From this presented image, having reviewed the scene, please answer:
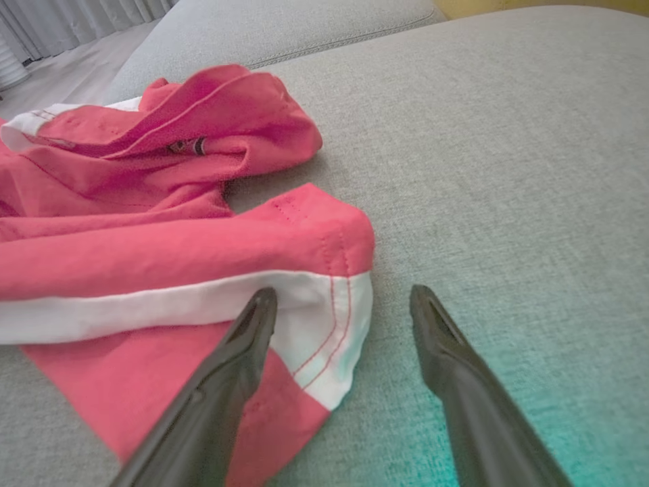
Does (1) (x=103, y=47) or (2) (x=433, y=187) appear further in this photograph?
(1) (x=103, y=47)

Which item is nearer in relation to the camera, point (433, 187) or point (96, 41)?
point (433, 187)

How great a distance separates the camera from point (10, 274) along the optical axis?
0.114 m

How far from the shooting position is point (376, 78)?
0.243 meters

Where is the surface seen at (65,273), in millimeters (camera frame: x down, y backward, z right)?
(10, -113, -87)

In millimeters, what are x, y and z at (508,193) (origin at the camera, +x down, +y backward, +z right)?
(-21, -139, 77)

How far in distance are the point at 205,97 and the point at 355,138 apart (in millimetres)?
79

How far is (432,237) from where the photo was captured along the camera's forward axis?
0.130m

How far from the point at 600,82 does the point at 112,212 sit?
0.273 metres

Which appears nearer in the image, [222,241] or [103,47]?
[222,241]

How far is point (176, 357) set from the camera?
0.110 meters

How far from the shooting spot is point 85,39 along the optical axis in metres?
3.077

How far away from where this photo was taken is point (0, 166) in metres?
0.160

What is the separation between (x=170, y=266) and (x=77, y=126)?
0.368 ft

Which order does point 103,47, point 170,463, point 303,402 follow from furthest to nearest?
point 103,47, point 303,402, point 170,463

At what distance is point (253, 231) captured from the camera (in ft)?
0.365

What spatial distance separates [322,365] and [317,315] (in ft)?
0.051

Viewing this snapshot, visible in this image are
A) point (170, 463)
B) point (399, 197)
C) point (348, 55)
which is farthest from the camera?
point (348, 55)

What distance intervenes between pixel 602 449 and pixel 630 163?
0.125m

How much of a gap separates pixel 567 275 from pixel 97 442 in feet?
0.537

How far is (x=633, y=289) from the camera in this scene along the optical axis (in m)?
0.101

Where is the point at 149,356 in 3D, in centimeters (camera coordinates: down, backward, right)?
(3.8, -11.2, -6.0)

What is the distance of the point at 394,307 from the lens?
112 mm
